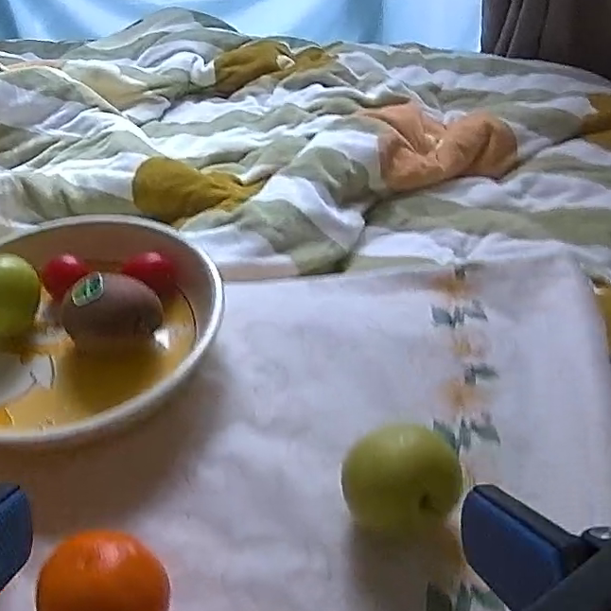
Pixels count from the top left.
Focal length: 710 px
Quick check: width of the green apple seen at 402,476, in cm? -> 5.2 cm
Ignore everything else; how wide is the kiwi, in cm? -> 6.1 cm
Between the kiwi and the green apple seen at 402,476, what's closest to the camera? -> The green apple
What's the distance to the striped quilt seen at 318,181 from the camera position, in cm? -> 81.1 cm
Please compute the straight-line distance between the green apple seen at 402,476 and the kiwi seen at 108,313. I need it in cm. -> 18.4 cm
